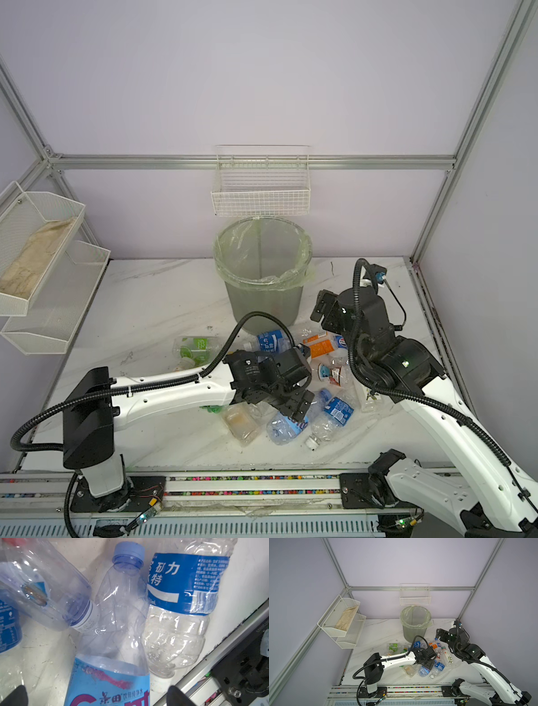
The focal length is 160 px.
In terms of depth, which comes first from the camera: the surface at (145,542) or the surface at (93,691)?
The nearer to the camera, of the surface at (145,542) and the surface at (93,691), is the surface at (93,691).

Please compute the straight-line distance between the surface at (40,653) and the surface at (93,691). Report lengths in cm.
The distance of the surface at (40,653) from the surface at (93,691) is about 8.8cm.

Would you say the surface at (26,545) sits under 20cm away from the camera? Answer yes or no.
Yes.

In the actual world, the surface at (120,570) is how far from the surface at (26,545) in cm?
Straight-line distance, the surface at (120,570) to the surface at (26,545): 7.8cm.

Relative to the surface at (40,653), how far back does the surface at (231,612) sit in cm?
The front-to-back separation from the surface at (40,653) back to the surface at (231,612) is 8.4cm.

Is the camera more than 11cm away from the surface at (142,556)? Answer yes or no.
Yes.

